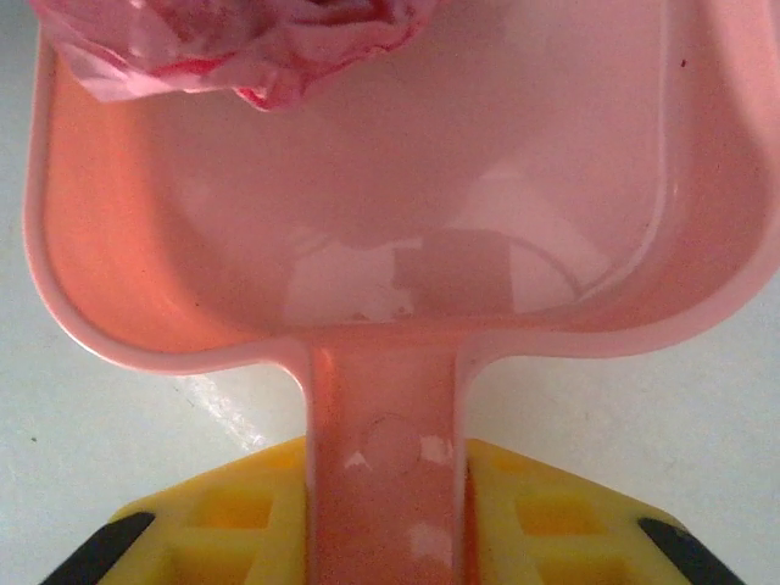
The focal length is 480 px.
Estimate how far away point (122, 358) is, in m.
0.083
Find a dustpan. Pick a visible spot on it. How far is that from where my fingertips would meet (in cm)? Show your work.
Where the fingertips would meet: at (394, 463), depth ~ 9.4 cm
Dustpan: at (366, 219), depth ~ 11.5 cm
Forward = object depth - fingertip depth = 11.5 - 9.4 = 2.1 cm
Right of the fingertips ~ -0.6 cm
Down from the fingertips ~ -5.1 cm
Straight-line distance = sqrt(forward**2 + right**2 + down**2) = sqrt(2.1**2 + (-0.6)**2 + (-5.1)**2) = 5.5 cm
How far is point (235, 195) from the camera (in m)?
0.117
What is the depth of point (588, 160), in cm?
11.1
